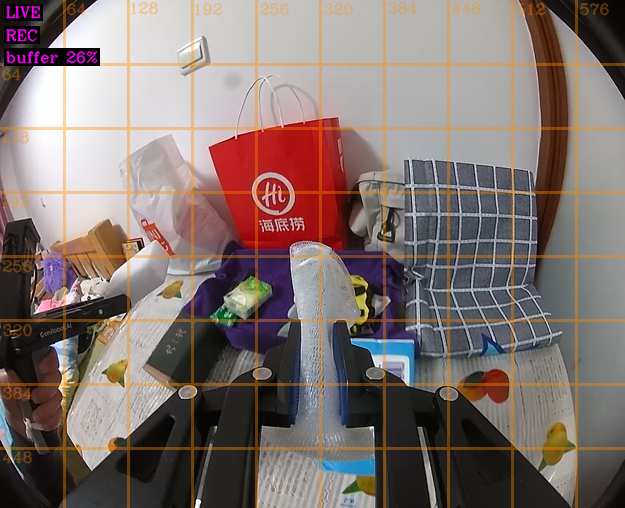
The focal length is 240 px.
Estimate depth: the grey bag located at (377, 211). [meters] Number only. 0.423
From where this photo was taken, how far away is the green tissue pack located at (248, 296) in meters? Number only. 0.396
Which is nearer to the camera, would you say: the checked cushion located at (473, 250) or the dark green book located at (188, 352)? dark green book
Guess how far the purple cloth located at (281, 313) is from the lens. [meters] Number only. 0.398
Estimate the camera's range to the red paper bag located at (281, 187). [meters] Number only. 0.412
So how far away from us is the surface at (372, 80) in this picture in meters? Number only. 0.360
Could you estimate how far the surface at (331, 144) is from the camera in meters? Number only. 0.376
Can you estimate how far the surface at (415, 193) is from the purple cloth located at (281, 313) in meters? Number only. 0.287
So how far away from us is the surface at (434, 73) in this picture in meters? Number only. 0.318
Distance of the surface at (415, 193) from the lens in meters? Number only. 0.324
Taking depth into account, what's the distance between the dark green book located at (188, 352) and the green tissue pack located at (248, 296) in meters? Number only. 0.144
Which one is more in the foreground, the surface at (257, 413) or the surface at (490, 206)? surface at (257, 413)
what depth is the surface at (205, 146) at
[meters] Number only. 0.505
